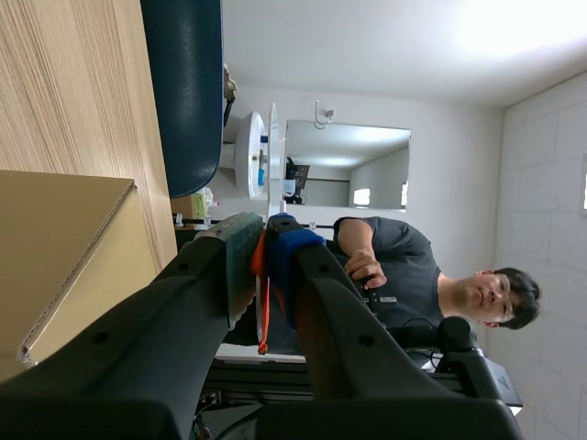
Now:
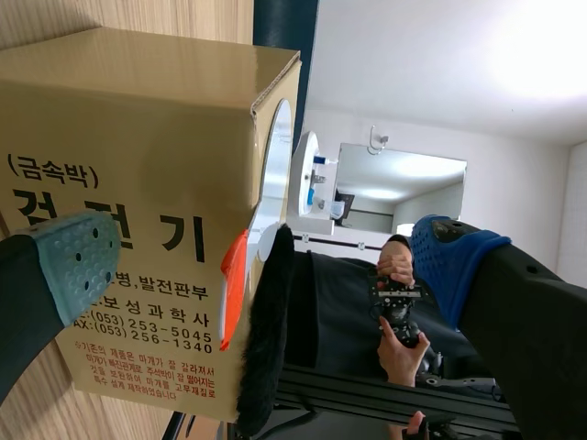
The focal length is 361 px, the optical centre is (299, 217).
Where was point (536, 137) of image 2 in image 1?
[473, 101]
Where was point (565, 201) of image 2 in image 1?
[502, 161]
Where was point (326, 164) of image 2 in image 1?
[272, 144]
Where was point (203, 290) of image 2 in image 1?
out of view
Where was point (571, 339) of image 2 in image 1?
on the gripper
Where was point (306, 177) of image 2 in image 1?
[255, 158]
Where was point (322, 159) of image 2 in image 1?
[268, 139]
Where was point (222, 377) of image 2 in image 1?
out of view
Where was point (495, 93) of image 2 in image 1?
[431, 62]
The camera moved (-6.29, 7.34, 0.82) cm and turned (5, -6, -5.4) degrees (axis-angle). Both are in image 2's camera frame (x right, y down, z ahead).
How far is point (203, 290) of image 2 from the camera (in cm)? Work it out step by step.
In image 1: out of view, so can't triangulate
Depth by eye ~ 14.0 cm
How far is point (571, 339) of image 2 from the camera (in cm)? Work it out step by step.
In image 1: it moves with the camera, so can't triangulate
Depth by eye ~ 6.2 cm
